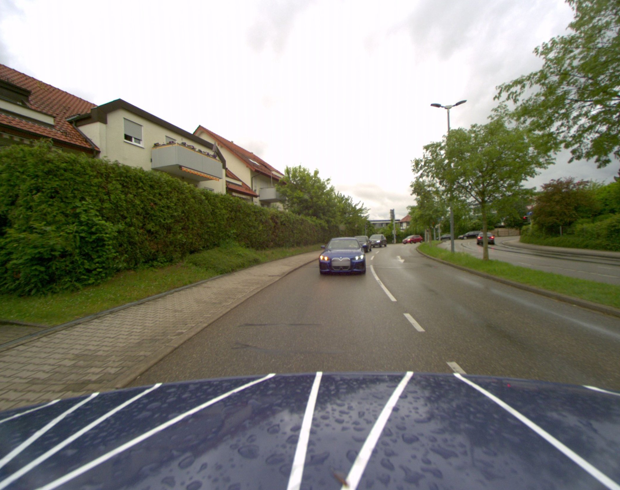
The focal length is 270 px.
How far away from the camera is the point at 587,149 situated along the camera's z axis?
210 inches

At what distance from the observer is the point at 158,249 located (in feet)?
29.3

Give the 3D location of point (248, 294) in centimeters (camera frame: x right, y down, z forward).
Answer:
(-176, 141, 783)

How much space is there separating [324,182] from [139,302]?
24.7m

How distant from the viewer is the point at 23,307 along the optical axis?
5.87 meters

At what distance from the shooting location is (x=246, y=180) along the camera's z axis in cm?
2899

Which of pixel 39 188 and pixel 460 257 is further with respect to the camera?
pixel 460 257

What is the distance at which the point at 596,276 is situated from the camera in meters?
9.02

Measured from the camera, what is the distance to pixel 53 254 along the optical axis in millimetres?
5779

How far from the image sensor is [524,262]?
44.2 feet

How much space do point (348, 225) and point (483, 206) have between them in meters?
29.0

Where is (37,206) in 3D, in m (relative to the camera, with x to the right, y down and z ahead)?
(-5.81, -0.83, 5.94)

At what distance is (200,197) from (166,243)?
3178 mm

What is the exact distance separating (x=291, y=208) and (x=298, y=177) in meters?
3.48

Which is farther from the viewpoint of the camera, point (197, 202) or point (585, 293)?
point (197, 202)

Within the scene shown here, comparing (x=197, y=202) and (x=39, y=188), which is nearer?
(x=39, y=188)

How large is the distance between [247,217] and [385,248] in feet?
65.8

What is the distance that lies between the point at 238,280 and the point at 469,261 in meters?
10.7

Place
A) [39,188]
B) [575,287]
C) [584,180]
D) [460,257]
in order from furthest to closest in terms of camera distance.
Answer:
[584,180] → [460,257] → [575,287] → [39,188]

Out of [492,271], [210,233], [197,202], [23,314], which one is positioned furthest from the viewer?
[210,233]

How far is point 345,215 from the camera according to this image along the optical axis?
39644 millimetres

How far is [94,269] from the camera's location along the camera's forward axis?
273 inches

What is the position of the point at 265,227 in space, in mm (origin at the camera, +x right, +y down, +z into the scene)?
(-2754, -1068, 16674)
